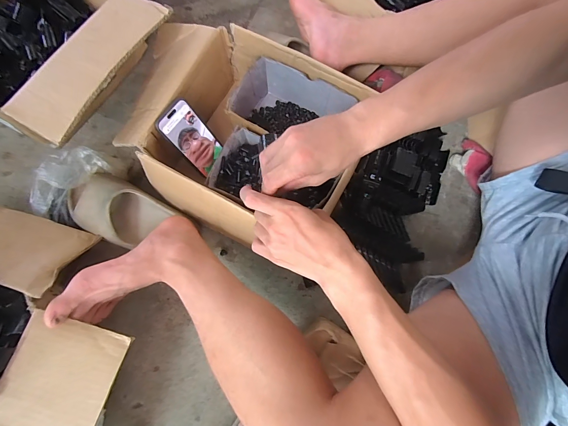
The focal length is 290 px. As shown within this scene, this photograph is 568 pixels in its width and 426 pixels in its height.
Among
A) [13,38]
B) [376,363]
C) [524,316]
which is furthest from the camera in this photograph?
[13,38]

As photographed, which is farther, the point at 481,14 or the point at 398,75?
the point at 398,75

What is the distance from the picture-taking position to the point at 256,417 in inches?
12.12

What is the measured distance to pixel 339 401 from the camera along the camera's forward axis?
304mm

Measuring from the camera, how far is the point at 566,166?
41.3 cm

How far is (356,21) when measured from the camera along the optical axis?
1.804 feet

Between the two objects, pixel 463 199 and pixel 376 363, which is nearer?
pixel 376 363

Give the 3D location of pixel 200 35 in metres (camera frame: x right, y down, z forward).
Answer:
(-0.151, -0.323, 0.522)

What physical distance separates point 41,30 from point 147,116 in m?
0.345

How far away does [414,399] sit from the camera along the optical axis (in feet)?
0.848

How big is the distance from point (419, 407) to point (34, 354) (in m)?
0.456

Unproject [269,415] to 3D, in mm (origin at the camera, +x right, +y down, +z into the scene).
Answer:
(-15, 212, 301)

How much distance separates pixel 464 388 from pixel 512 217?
0.306 meters

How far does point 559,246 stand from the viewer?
1.134 ft

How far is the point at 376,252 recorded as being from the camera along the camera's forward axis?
0.524 metres

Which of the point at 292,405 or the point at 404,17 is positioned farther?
the point at 404,17

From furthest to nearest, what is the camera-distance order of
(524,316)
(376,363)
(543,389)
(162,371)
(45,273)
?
(162,371) → (45,273) → (524,316) → (543,389) → (376,363)

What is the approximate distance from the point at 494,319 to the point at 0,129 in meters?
0.954

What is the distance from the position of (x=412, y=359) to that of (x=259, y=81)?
0.537 meters

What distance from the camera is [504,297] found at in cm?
38.9

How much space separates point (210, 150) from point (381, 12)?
428 mm

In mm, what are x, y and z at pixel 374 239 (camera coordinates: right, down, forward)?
(167, 49, 532)

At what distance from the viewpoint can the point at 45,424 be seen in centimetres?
35.3
